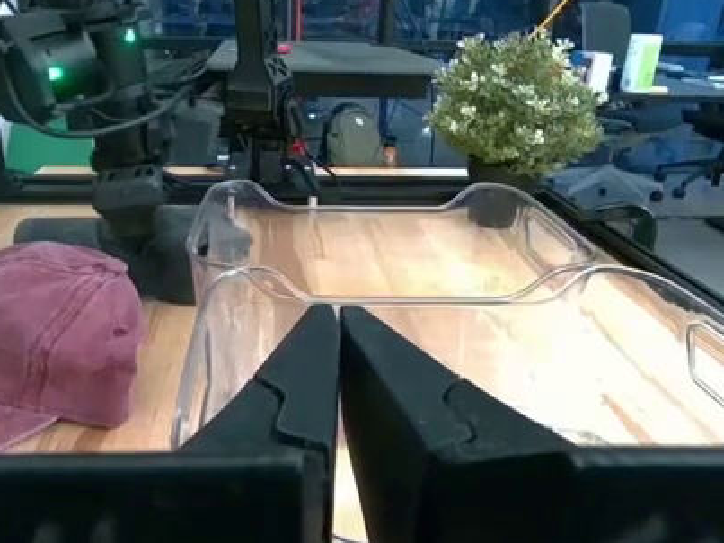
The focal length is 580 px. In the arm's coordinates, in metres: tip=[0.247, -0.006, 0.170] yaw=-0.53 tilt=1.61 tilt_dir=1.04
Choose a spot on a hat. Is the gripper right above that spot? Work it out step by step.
Hat: pixel (9, 358)
Going straight down, the gripper lands: below the image
Error right in the image ~ -0.181 m
Error up in the image ~ 0.213 m
Image right, in the arm's axes = (cos(yaw), sin(yaw)) = (cos(-0.53), sin(-0.53)) = (0.863, -0.506)
Image up, in the arm's axes = (-sin(yaw), cos(yaw)) = (0.506, 0.863)
Move = error right * image right + error up * image up = -0.181 * (0.863, -0.506) + 0.213 * (0.506, 0.863) = (-0.048, 0.275) m
Target = tip + move = (0.247, -0.006) + (-0.048, 0.275) = (0.199, 0.269) m
Distance to move = sqrt((-0.048)**2 + 0.275**2) = 0.279 m
Lined up (within 0.02 m)? 0.279 >= 0.02, so no
